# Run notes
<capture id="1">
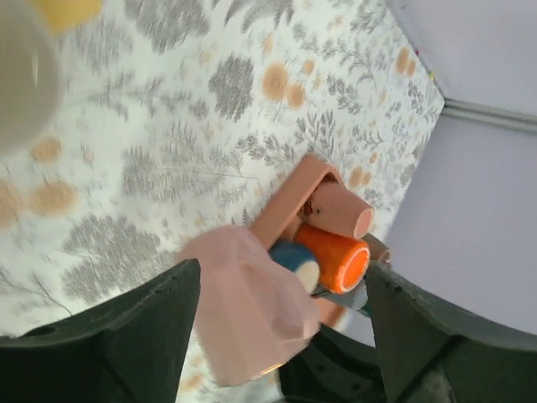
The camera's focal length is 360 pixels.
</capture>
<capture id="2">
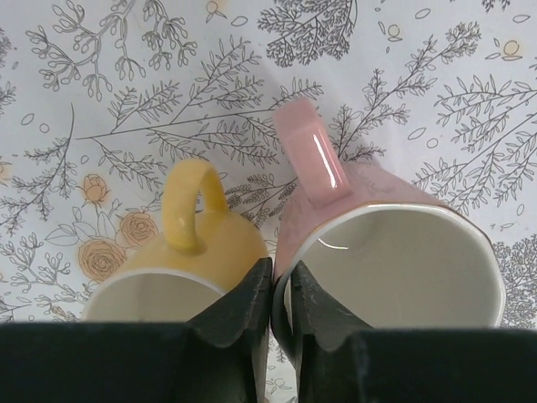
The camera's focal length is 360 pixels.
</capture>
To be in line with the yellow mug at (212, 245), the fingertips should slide 0.032 m to the left.
